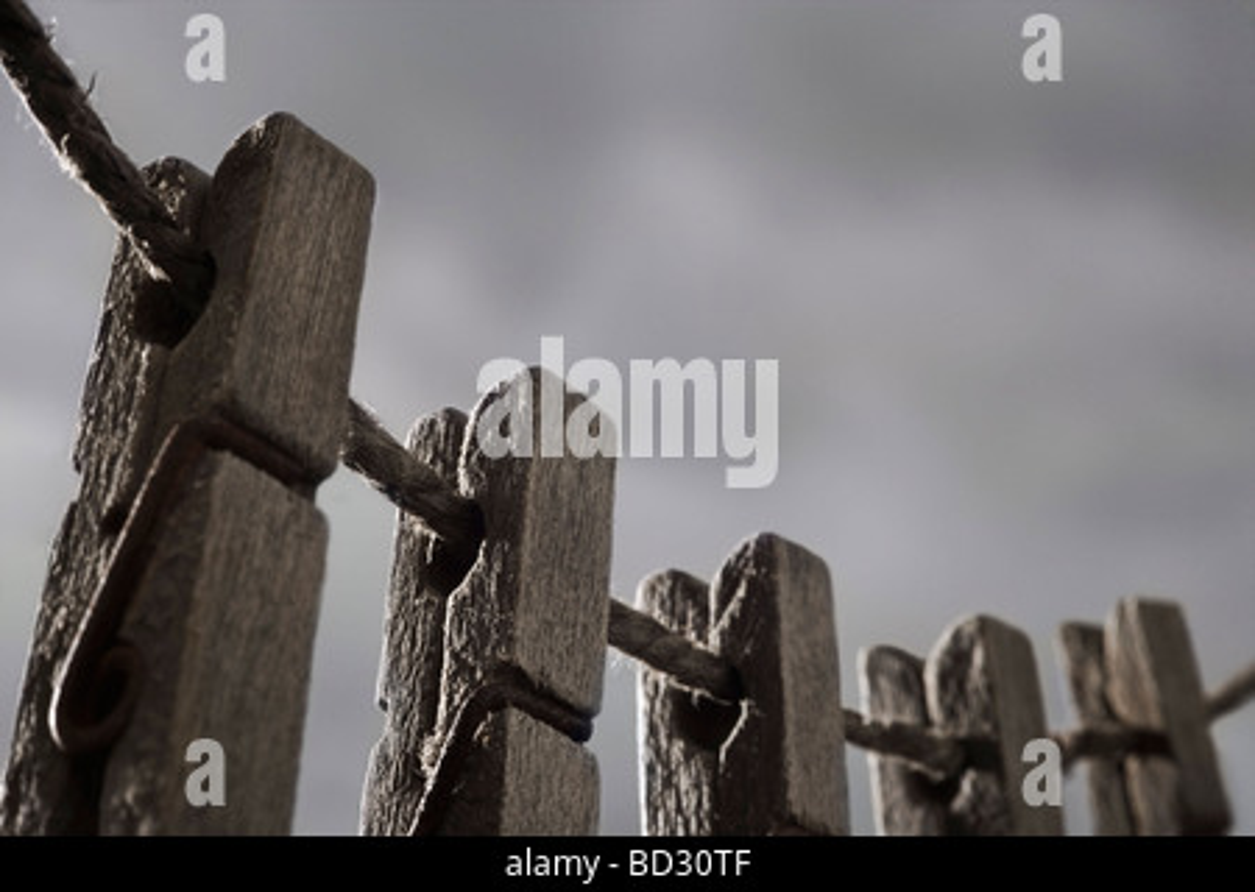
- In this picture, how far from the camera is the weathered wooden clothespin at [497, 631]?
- 0.18 meters.
